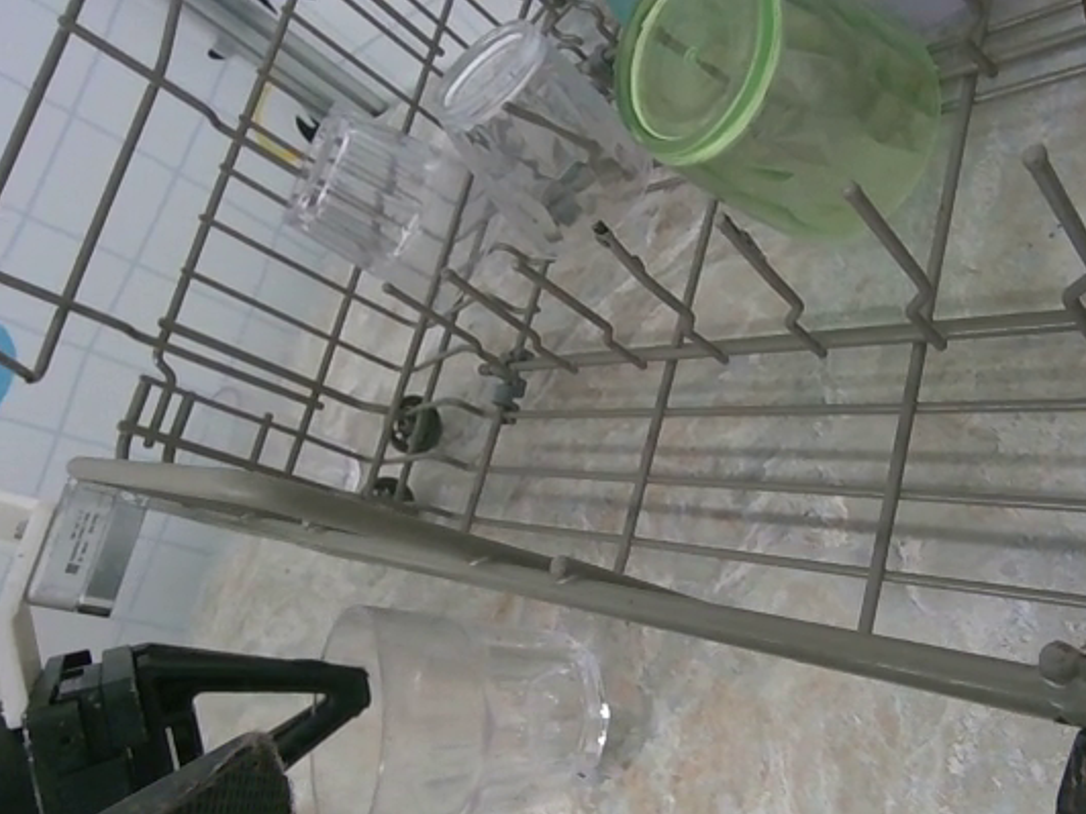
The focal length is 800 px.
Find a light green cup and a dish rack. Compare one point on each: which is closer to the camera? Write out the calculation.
Light green cup: at (776, 96), depth ≈ 23.2 cm
Dish rack: at (254, 492), depth ≈ 14.3 cm
Depths: 14.3 < 23.2
Closer to the camera: dish rack
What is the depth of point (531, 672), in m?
0.301
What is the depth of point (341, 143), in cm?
39.0
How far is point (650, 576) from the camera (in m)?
0.348
